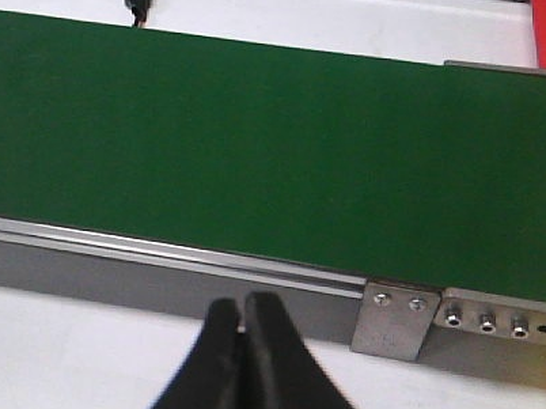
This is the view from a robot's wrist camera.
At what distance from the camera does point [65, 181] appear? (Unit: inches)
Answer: 13
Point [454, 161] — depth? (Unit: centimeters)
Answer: 35
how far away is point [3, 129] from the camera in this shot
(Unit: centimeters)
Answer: 35
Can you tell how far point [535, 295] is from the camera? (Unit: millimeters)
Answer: 301
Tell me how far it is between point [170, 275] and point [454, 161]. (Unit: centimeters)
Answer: 15
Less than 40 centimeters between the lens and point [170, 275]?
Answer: yes
